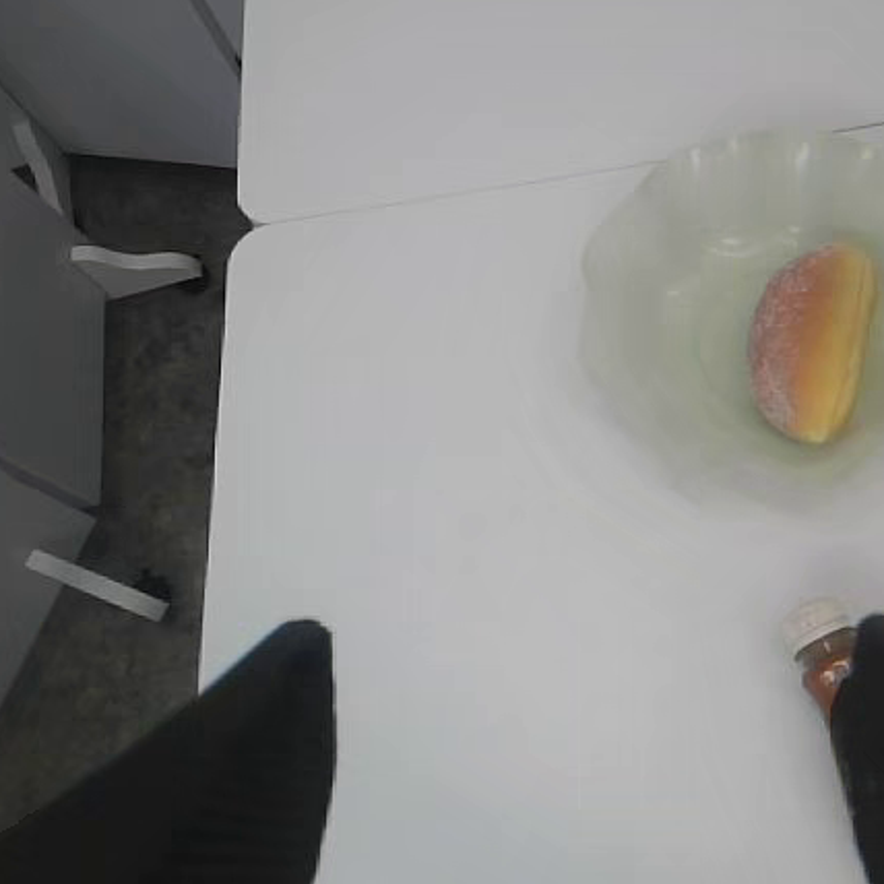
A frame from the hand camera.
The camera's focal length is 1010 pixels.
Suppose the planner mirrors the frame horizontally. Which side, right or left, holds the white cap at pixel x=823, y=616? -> left
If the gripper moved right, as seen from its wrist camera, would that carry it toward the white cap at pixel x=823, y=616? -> yes
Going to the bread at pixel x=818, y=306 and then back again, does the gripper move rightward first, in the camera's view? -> yes
